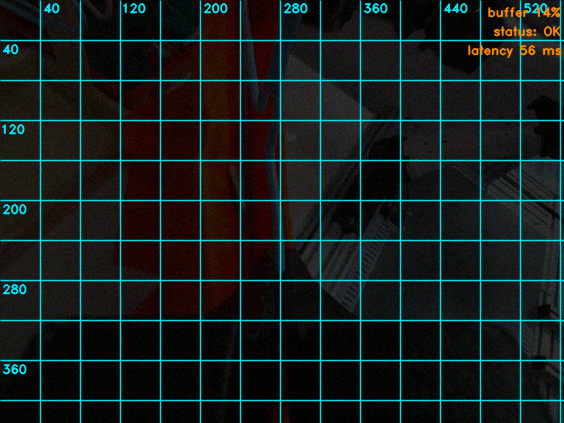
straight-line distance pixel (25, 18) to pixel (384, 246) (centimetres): 74.5
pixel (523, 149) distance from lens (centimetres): 50.7
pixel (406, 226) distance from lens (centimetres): 71.7
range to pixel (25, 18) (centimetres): 55.9
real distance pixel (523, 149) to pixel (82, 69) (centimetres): 66.8
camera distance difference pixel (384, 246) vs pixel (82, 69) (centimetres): 17.9
